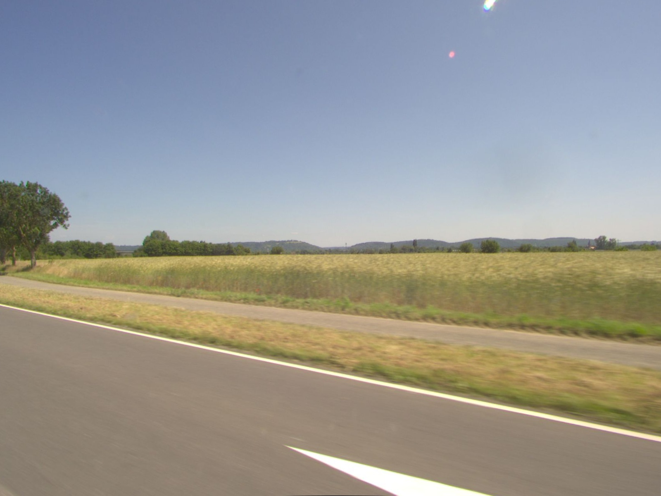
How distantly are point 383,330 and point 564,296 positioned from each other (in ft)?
18.3

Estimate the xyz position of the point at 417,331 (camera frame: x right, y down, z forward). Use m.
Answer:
(1.97, 1.83, 9.14)

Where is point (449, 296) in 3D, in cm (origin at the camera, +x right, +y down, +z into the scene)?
(358, 139, 1210)

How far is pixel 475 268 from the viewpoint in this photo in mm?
15003

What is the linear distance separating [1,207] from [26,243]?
4049mm

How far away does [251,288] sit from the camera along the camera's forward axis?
17350 mm

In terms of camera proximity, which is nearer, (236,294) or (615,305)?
(615,305)

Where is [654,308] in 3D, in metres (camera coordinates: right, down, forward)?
(7.70, 1.37, 9.53)

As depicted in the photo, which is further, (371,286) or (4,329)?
(371,286)

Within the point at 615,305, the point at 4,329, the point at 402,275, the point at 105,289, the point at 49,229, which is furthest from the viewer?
the point at 49,229

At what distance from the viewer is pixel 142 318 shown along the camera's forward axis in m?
10.2

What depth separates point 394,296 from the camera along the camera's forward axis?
1311cm

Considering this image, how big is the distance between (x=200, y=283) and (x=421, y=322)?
42.2ft

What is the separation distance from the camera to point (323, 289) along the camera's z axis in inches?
592

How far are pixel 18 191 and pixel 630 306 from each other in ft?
164

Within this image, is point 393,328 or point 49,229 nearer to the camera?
point 393,328

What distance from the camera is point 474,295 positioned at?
11797mm

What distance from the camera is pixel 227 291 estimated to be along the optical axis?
1630 cm

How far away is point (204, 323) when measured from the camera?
934cm

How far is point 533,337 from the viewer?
853cm

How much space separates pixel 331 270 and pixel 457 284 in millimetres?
4772

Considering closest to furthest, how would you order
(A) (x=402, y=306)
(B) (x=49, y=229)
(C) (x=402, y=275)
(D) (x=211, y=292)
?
(A) (x=402, y=306) < (C) (x=402, y=275) < (D) (x=211, y=292) < (B) (x=49, y=229)

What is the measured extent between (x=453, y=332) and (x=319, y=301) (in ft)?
18.0
